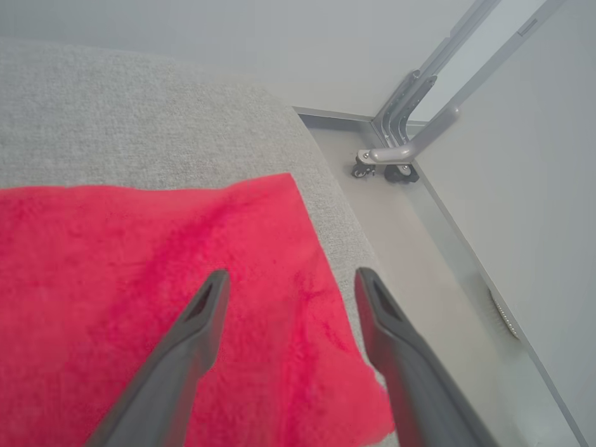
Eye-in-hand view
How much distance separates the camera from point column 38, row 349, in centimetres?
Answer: 9.7 cm
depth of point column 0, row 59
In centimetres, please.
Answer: 17.4 cm
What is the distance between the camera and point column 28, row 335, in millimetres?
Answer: 97 mm
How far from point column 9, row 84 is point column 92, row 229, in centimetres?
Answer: 12.8 cm
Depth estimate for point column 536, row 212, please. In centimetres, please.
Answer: 61.9 cm
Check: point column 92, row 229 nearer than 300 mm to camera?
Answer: Yes
